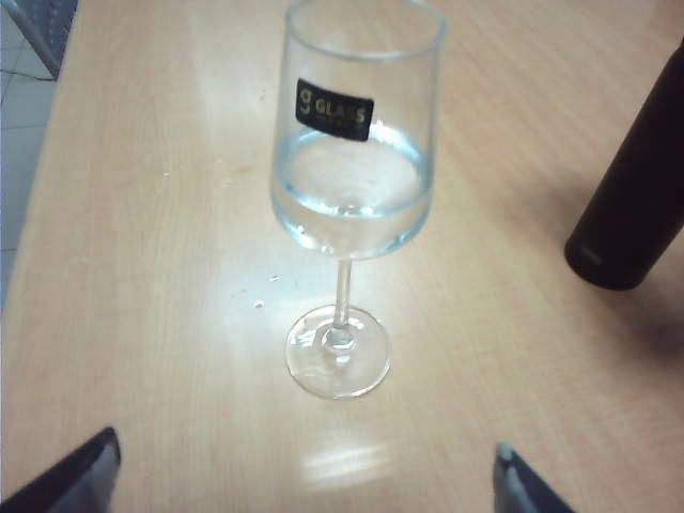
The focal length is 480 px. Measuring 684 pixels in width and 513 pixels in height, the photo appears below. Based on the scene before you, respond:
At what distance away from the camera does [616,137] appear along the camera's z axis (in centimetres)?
53.9

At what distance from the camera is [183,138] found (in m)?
0.490

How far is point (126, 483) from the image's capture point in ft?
0.886

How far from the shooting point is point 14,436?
11.14 inches

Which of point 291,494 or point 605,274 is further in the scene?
point 605,274

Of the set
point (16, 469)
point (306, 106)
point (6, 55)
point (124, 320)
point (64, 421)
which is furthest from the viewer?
point (6, 55)

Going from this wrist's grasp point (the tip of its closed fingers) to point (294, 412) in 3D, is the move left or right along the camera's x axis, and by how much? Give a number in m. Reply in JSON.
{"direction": "left", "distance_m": 0.026}

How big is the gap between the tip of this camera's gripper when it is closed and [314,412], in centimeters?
21.8

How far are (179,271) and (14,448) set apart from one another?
0.150 meters

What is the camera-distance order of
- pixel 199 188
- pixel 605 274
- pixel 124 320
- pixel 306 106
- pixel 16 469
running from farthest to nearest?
pixel 199 188, pixel 605 274, pixel 124 320, pixel 16 469, pixel 306 106

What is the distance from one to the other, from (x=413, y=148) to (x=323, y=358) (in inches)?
7.20

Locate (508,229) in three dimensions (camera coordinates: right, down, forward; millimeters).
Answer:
(138, -25, 428)

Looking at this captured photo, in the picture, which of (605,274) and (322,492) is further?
(605,274)

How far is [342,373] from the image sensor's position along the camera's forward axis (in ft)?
1.052

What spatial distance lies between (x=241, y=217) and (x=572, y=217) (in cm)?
29.7

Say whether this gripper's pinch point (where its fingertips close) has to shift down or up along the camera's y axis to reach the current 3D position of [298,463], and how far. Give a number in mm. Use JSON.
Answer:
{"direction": "down", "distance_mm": 82}

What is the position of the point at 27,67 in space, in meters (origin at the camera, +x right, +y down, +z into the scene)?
(-1.337, -0.785, 2.003)

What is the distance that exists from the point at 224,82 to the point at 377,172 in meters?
0.446

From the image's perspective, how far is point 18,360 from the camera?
0.316 meters

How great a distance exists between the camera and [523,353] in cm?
34.2

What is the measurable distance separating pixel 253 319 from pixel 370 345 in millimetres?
86

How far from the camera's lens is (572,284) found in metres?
0.389

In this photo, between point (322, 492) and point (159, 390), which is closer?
point (322, 492)

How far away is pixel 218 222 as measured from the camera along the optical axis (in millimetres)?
412

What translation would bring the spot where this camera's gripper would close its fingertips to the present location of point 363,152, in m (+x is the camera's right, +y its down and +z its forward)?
(0.014, -0.077, 0.083)

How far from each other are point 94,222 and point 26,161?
150.8cm

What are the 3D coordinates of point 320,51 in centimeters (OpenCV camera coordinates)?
(-1.0, -6.7, 15.8)
